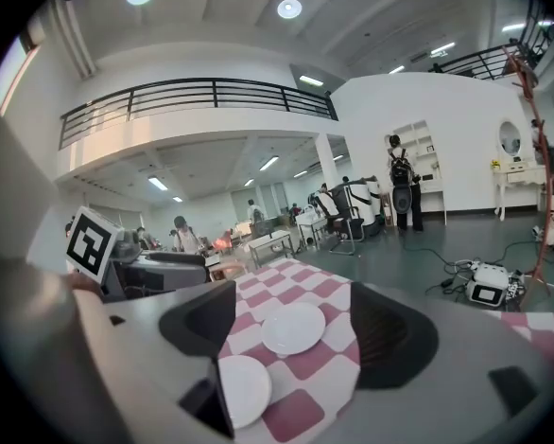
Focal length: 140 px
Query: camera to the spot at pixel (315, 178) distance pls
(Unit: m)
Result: About 5.68 meters.
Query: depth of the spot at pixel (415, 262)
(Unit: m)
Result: Around 1.16 meters.
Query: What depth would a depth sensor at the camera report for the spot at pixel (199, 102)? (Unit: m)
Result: Its depth is about 1.87 meters.
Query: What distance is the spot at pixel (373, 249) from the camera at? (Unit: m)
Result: 1.83 meters or so.
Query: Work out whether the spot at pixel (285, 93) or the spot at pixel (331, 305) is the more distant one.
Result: The spot at pixel (285, 93) lies farther out.
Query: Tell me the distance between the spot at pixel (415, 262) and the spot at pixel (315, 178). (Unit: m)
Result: Roughly 5.08 meters.
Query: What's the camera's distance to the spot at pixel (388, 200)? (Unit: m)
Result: 2.27 meters, roughly.
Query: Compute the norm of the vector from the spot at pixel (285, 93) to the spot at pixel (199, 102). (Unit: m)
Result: Approximately 2.02 meters.
